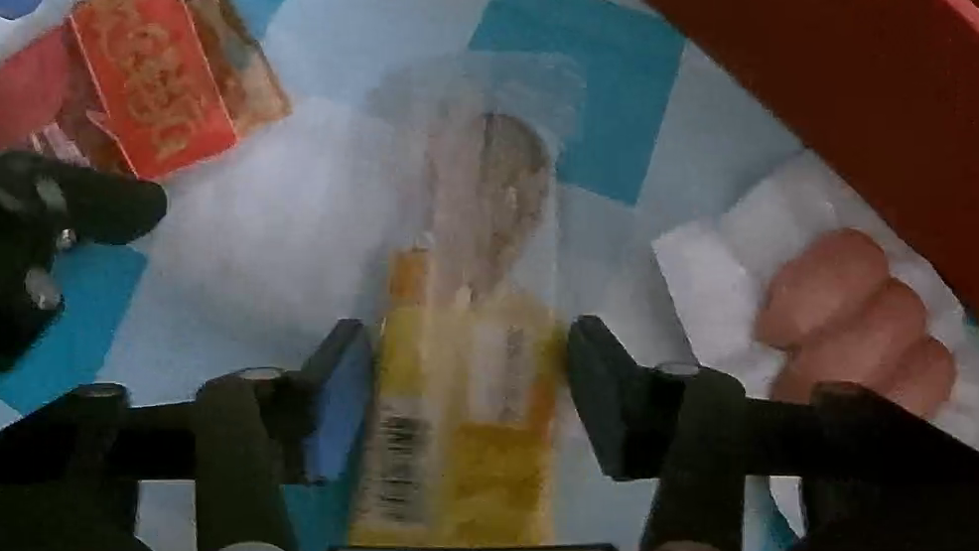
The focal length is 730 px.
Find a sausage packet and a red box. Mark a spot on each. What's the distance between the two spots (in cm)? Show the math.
Sausage packet: at (473, 326), depth ≈ 13.0 cm
Red box: at (825, 17), depth ≈ 13.8 cm
Gap in the image plane ≈ 9.5 cm
Depth gap = 13.8 - 13.0 = 0.8 cm
Distance = √(gap in the image plane² + depth gap²) = √(9.5² + 0.8²) = 9.5 cm
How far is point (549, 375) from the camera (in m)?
0.126
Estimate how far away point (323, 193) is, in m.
0.166
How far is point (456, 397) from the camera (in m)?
0.124
